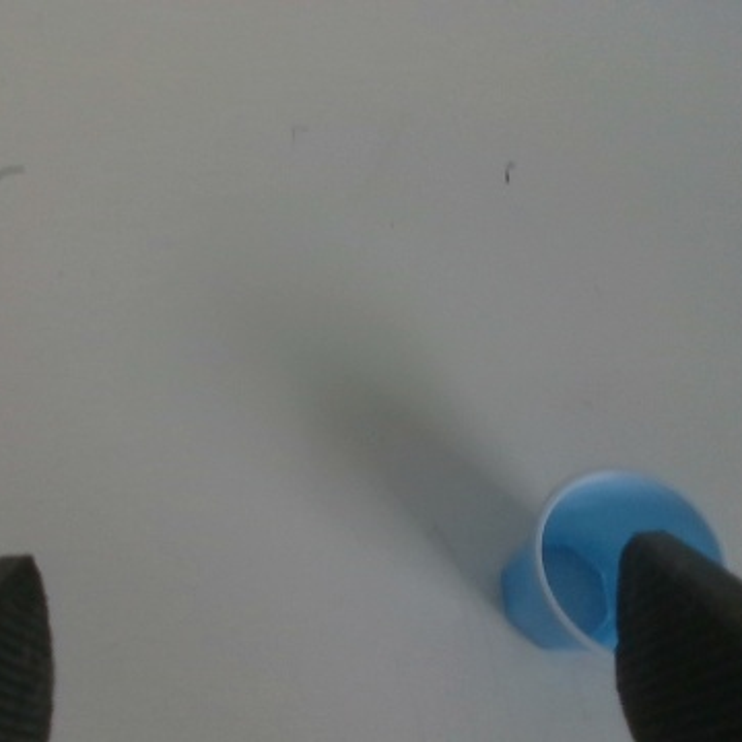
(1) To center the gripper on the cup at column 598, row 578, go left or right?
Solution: right
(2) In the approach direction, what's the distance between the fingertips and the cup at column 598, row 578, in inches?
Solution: 9.3
